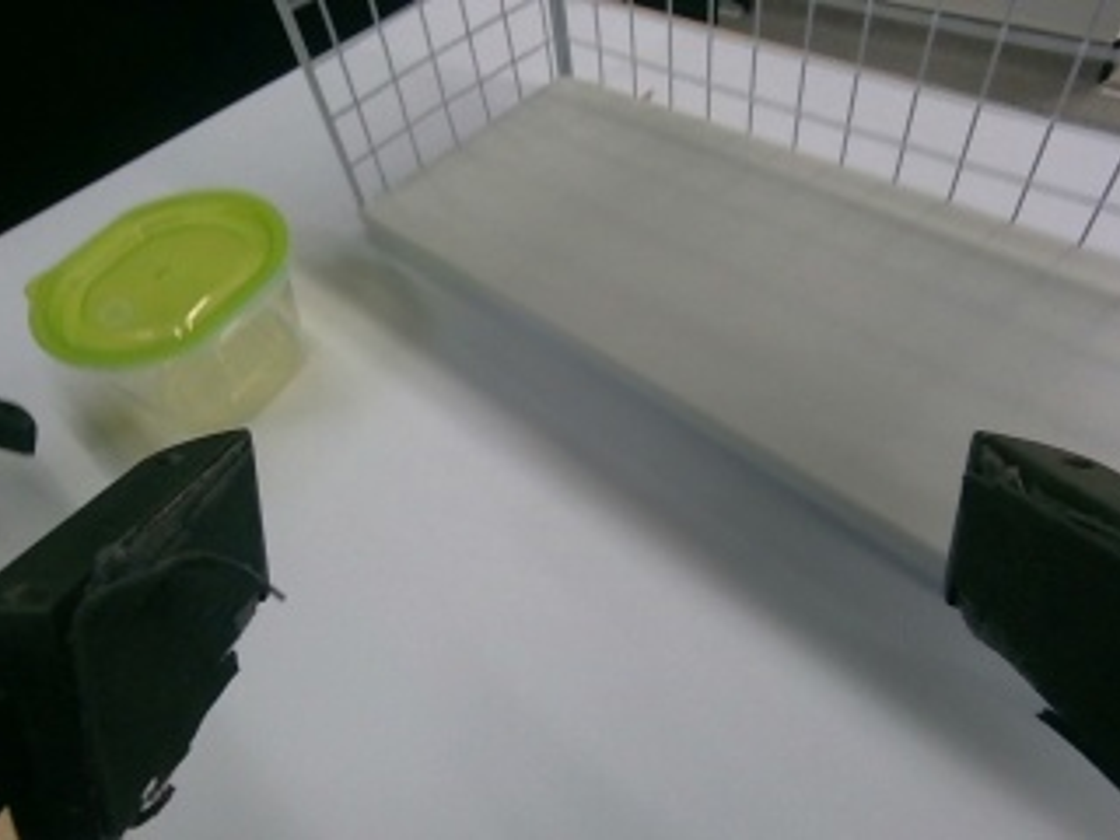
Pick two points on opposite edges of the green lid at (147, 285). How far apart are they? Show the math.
Actual size ≈ 10.0 cm
Opposite edges: (44, 345), (275, 213)
Apparent size = sqrt((275 - 44)^2 + (345 - 213)^2) = 266 px
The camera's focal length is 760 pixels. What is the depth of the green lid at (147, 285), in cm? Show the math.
Depth = focal length * actual size / apparent size = 760 * 10.0 / 266 = 28.6 cm
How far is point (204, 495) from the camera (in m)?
0.077
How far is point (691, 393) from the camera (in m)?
0.277
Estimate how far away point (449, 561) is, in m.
0.270
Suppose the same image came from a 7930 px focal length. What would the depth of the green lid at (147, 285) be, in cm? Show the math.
Depth = focal length * actual size / apparent size = 7930 * 10.0 / 266 = 298.1 cm
